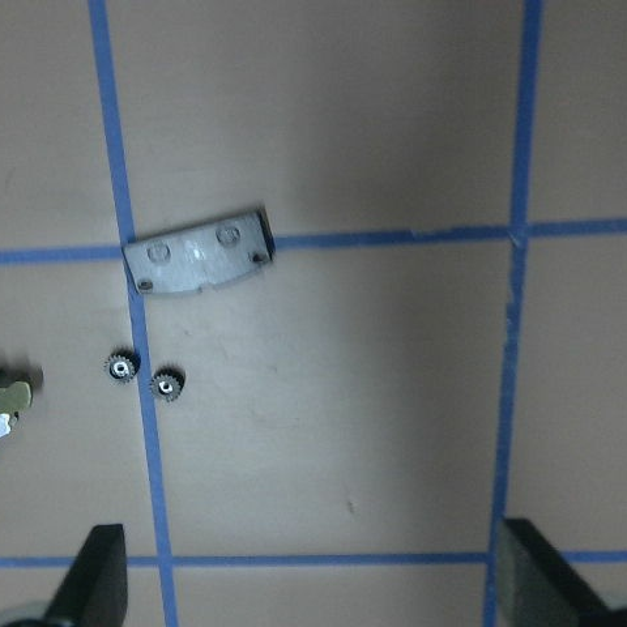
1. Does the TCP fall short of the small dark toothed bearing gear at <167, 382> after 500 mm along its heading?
No.
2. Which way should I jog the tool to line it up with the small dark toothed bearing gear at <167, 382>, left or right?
Easy: left.
